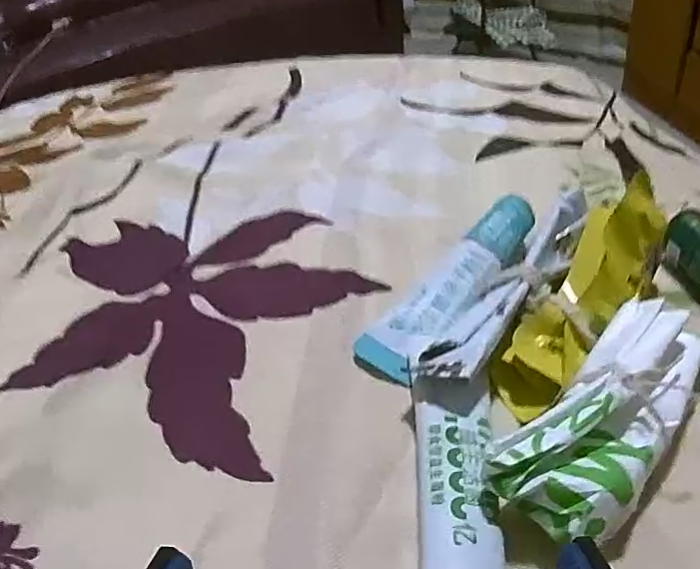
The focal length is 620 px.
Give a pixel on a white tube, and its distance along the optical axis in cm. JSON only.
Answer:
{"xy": [458, 528], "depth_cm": 12.1}

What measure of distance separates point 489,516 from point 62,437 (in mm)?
120

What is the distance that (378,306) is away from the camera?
0.195 m

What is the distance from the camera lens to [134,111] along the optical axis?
41.0 centimetres

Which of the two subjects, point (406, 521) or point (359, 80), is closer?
point (406, 521)

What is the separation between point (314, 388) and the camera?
0.170 m

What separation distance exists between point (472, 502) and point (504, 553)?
0.044 feet

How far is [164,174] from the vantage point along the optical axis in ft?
0.916

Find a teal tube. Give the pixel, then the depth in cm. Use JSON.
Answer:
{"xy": [453, 287], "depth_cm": 18.8}

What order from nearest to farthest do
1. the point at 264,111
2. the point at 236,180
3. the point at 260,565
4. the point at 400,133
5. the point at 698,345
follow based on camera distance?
the point at 260,565
the point at 698,345
the point at 236,180
the point at 400,133
the point at 264,111

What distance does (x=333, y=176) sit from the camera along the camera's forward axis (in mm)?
266

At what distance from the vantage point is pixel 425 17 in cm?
243.6

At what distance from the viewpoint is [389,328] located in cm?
18.2

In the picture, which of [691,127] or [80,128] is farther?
[691,127]

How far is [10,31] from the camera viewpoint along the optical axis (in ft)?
5.707

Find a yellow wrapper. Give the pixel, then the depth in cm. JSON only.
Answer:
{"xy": [583, 287], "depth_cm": 17.2}

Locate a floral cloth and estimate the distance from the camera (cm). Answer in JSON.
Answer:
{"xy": [64, 428], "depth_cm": 16.3}

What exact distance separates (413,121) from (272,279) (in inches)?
6.98

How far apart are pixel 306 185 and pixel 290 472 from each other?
0.143m

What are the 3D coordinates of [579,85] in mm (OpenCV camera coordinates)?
(166, -154, 419)

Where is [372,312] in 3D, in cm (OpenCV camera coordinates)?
(0.7, 0.9, 19.3)

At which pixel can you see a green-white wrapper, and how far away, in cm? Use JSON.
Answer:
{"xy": [583, 457], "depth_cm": 12.5}
